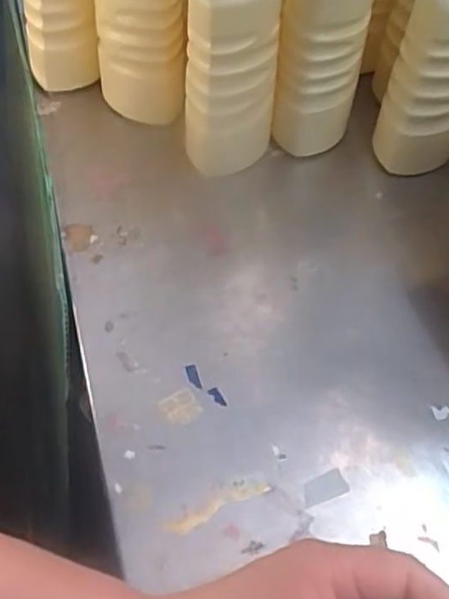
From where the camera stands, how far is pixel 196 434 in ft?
1.368

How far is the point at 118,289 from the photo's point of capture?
18.72 inches

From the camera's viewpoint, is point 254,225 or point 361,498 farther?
point 254,225

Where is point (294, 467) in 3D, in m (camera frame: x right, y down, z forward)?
(0.044, 0.104, 0.406)

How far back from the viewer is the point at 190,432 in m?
0.417

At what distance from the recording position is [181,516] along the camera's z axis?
1.272ft

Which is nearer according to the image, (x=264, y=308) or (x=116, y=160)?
(x=264, y=308)

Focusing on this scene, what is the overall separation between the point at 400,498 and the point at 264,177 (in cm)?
29.4

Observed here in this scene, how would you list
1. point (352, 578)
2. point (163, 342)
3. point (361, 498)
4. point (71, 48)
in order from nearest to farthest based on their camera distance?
1. point (352, 578)
2. point (361, 498)
3. point (163, 342)
4. point (71, 48)

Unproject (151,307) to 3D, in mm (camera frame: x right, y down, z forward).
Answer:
(-55, 5, 472)

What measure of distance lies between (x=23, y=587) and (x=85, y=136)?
0.396 m

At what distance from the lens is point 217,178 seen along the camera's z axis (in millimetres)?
551

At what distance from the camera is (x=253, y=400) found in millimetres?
433

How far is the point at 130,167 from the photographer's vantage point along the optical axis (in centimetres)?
55.3

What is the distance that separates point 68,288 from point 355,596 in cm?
28.6

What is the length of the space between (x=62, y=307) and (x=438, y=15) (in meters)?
0.360

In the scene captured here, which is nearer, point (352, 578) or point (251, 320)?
point (352, 578)

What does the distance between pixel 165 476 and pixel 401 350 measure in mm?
194

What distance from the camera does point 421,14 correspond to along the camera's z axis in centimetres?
46.0

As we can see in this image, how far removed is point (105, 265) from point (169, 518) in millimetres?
196

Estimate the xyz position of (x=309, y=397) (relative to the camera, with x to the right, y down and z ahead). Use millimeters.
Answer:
(58, 65, 433)

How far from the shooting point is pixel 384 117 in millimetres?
533

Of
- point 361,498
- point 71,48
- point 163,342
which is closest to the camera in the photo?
point 361,498
